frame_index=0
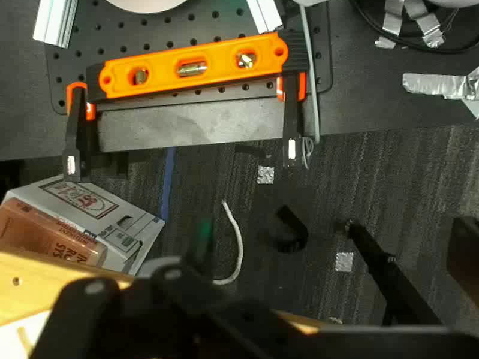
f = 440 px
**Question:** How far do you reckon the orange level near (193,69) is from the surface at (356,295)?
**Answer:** 114 cm

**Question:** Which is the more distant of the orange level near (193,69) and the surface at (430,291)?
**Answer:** The surface at (430,291)

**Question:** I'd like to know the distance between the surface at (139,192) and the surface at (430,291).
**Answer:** 97 cm

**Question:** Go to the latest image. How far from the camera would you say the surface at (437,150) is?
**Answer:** 131 cm

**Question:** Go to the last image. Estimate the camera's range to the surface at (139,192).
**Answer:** 142 cm

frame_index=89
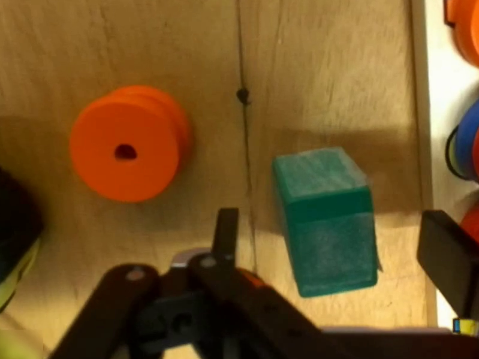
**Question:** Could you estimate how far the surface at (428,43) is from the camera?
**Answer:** 15 cm

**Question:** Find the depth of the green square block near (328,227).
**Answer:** 14 cm

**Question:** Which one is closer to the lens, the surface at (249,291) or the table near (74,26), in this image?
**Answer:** The surface at (249,291)

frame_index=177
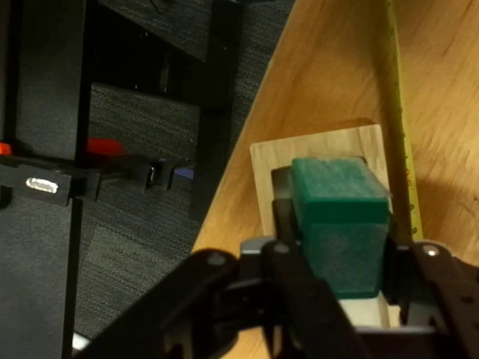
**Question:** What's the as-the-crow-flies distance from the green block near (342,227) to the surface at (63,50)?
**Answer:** 23 cm

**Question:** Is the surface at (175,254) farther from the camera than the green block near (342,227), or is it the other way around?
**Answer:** The surface at (175,254)

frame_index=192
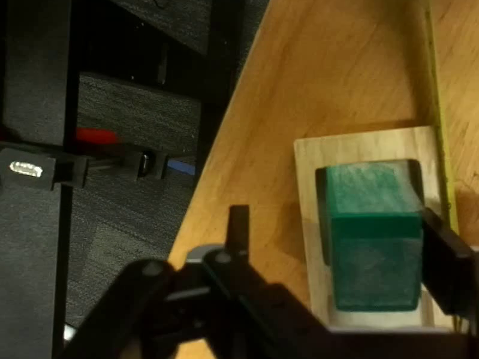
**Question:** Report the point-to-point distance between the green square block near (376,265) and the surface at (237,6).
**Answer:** 99 cm

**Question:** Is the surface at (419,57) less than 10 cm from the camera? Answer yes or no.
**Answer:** No

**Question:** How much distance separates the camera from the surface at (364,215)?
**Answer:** 14 cm

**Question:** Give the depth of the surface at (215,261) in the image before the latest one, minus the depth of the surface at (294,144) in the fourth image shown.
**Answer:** -6 cm

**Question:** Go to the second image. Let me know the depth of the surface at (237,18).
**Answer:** 15 cm

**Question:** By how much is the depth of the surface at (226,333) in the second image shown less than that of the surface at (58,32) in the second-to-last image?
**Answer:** 19 cm

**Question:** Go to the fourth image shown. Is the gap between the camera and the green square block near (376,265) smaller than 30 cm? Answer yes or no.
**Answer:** Yes

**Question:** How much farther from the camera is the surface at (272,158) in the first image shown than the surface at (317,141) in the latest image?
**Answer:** 118 cm

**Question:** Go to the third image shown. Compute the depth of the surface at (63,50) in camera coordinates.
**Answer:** 29 cm

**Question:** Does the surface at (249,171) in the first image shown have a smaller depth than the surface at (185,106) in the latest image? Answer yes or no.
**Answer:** No

